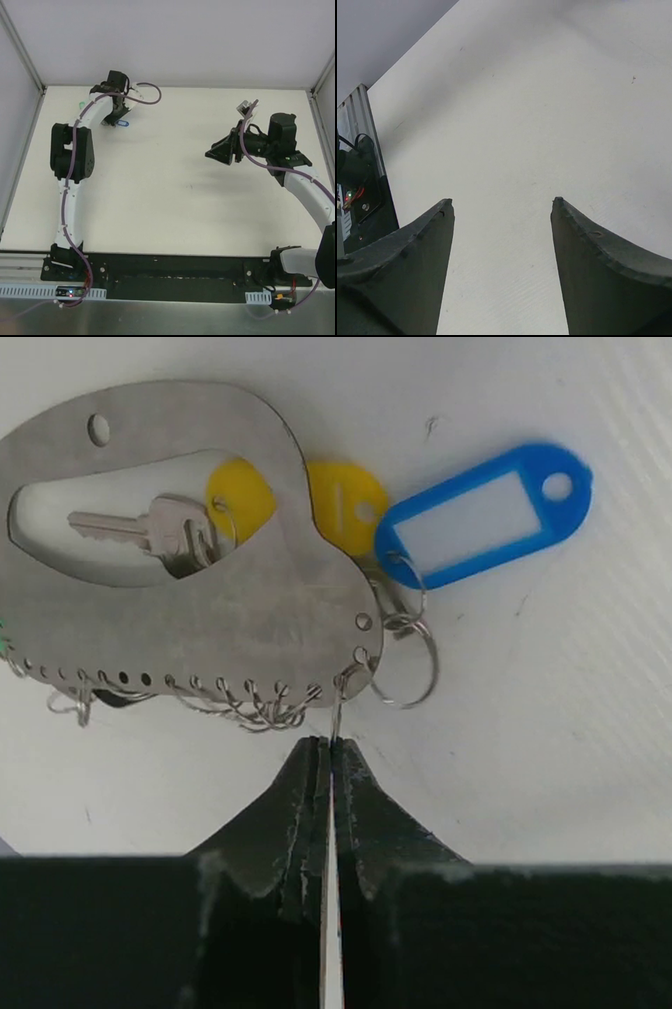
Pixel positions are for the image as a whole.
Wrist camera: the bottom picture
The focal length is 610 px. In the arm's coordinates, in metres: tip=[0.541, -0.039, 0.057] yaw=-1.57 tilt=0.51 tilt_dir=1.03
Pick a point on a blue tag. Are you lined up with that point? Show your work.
Blue tag: pixel (481, 512)
Going straight down, the gripper lands at: (389, 677)
Offset right in the image ≈ 0.020 m
Offset up in the image ≈ 0.052 m
Image right, in the arm's axes = (cos(yaw), sin(yaw)) = (cos(-1.57), sin(-1.57)) = (0.001, -1.000)
Image up, in the arm's axes = (-sin(yaw), cos(yaw)) = (1.000, 0.001)
Move = offset right × image right + offset up × image up = 0.020 × (0.001, -1.000) + 0.052 × (1.000, 0.001) = (0.052, -0.020) m
Goal = tip + move = (0.541, -0.039) + (0.052, -0.020) = (0.593, -0.059) m
Length of the move = √(0.052² + (-0.020)²) = 0.056 m
Lined up (within 0.02 m)? 0.056 ≥ 0.02, so no
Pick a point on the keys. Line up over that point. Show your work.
Keys: pixel (147, 531)
Going straight down, the gripper lands at: (389, 677)
Offset right in the image ≈ -0.071 m
Offset up in the image ≈ 0.036 m
Image right, in the arm's axes = (cos(yaw), sin(yaw)) = (cos(-1.57), sin(-1.57)) = (0.001, -1.000)
Image up, in the arm's axes = (-sin(yaw), cos(yaw)) = (1.000, 0.001)
Move = offset right × image right + offset up × image up = -0.071 × (0.001, -1.000) + 0.036 × (1.000, 0.001) = (0.036, 0.071) m
Goal = tip + move = (0.541, -0.039) + (0.036, 0.071) = (0.577, 0.032) m
Length of the move = √(0.036² + 0.071²) = 0.080 m
Lined up before moving (within 0.02 m)? 0.080 ≥ 0.02, so no
